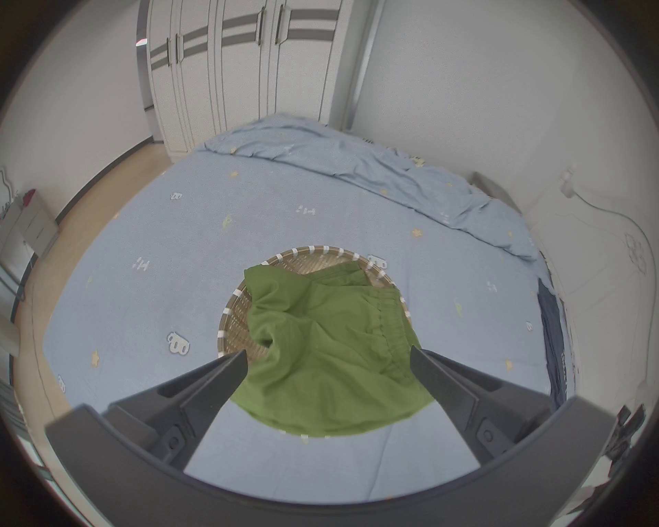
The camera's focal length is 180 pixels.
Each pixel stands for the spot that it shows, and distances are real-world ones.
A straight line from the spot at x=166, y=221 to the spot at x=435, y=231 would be 79 centimetres long.
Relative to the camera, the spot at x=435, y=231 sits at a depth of 52 centimetres.
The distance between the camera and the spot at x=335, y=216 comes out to 47 centimetres.
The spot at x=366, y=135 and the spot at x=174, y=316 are 166 centimetres apart.
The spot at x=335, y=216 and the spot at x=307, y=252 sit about 21 centimetres from each other.
